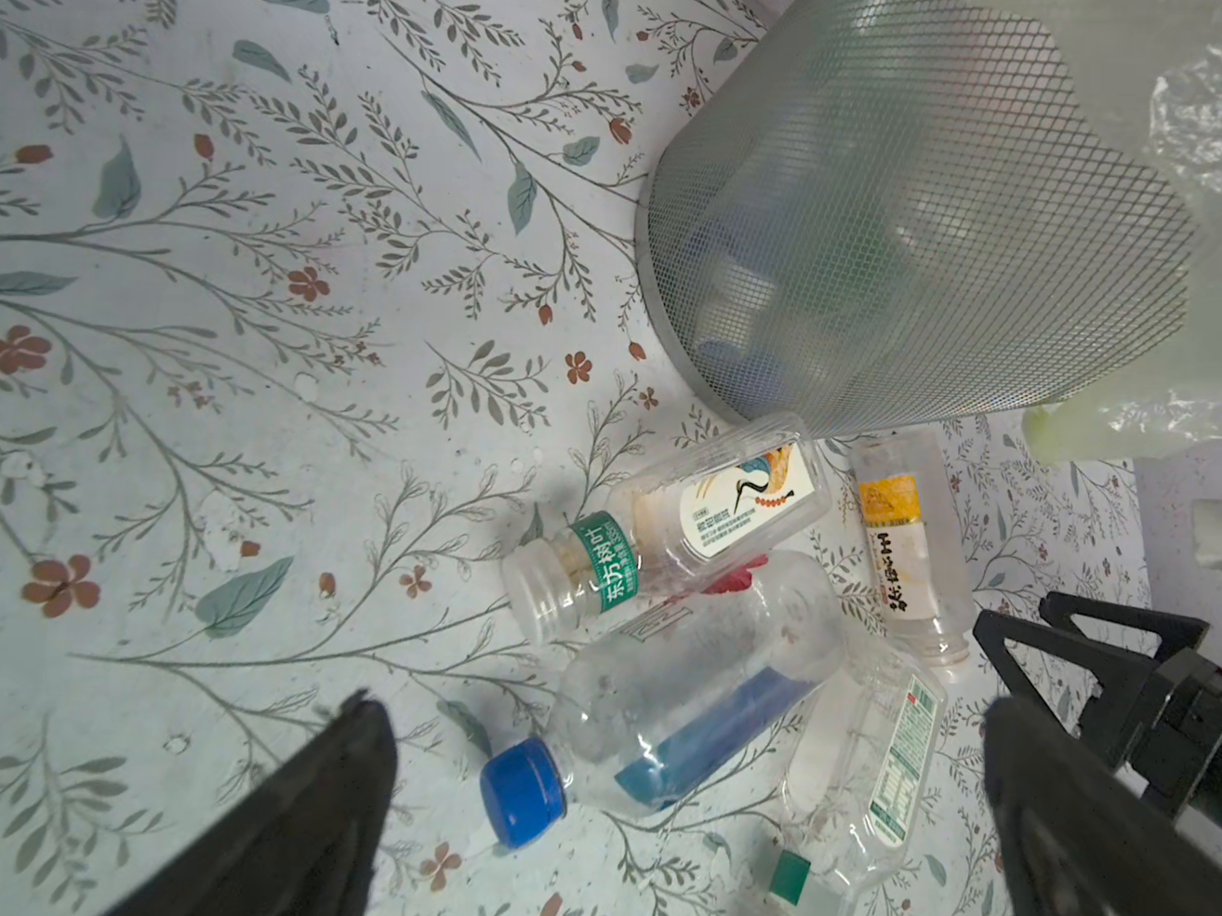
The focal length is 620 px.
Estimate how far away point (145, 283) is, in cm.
23.6
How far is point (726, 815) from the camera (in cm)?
32.8
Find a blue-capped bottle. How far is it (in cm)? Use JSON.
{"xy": [678, 687], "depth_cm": 25.7}
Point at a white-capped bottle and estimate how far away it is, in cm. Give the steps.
Pixel: (727, 497)
Opposite edges: (516, 617), (814, 446)
Size in the image = √((814 - 516)² + (617 - 446)²) = 344 px
Physical size ≈ 16.1 cm
Distance from the camera = focal length · physical size / size in the image = 620 · 16.1 / 344 = 29.0 cm
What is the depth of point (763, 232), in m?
0.30
